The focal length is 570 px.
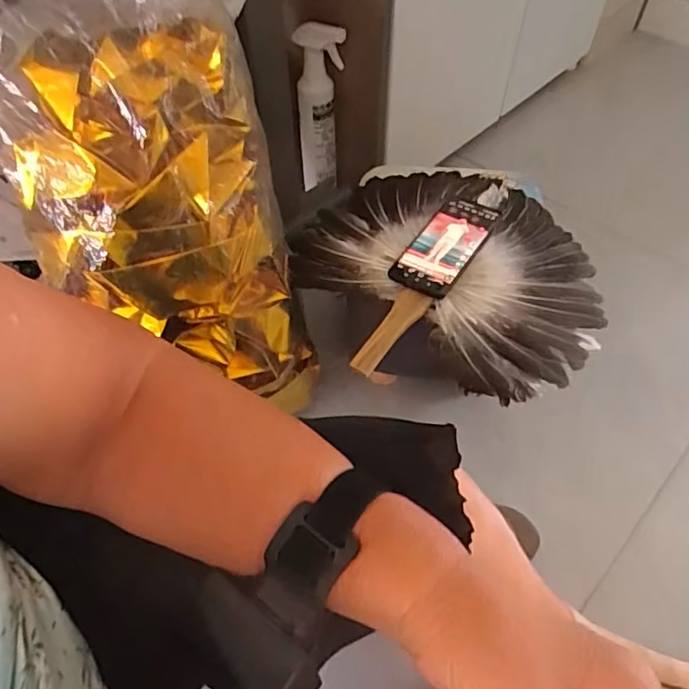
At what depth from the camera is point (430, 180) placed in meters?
0.790

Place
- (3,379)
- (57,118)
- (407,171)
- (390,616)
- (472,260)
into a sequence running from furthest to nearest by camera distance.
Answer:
(407,171)
(472,260)
(57,118)
(390,616)
(3,379)

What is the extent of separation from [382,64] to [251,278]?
1.320 ft

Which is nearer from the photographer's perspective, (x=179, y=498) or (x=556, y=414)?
(x=179, y=498)

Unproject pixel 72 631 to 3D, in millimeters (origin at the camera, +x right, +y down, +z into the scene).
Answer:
(-143, 150, 290)

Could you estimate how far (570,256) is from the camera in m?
0.704

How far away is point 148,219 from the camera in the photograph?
0.553m

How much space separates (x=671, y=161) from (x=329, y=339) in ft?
3.085

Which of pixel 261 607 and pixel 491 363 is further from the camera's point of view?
pixel 491 363

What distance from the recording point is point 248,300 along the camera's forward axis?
0.701 meters

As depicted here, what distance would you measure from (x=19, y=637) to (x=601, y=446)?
2.369ft

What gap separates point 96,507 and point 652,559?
672mm

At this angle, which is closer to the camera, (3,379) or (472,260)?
(3,379)

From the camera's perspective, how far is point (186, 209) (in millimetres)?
565

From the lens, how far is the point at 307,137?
3.112 ft

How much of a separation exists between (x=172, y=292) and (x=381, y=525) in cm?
40.9

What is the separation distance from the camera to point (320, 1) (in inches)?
31.44

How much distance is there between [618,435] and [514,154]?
27.99 inches

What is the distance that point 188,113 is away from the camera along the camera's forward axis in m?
0.558

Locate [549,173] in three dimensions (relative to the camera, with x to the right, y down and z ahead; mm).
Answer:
(449, -377, 1285)

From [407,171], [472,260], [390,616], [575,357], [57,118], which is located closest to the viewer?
[390,616]

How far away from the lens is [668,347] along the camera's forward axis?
0.816 m

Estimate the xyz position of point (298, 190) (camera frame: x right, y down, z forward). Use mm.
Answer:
(-83, -273, 1016)
